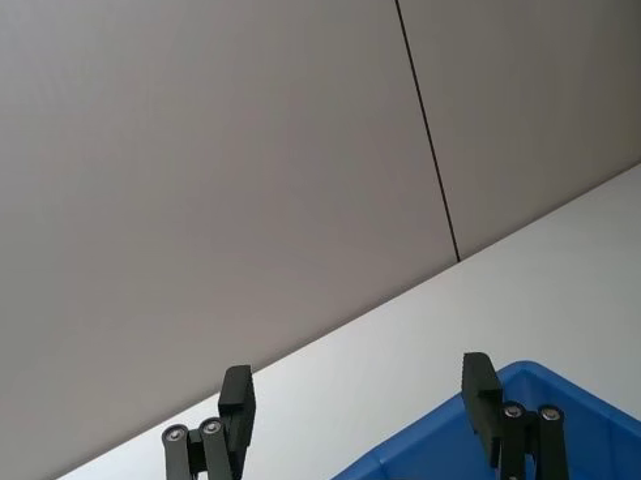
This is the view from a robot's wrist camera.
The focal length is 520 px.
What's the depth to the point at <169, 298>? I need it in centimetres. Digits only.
50.3
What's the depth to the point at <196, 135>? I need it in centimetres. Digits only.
48.5
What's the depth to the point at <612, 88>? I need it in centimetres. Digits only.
70.0
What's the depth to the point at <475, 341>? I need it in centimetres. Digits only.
49.9
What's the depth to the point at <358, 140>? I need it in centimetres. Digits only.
56.2
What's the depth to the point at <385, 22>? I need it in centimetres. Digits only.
54.6
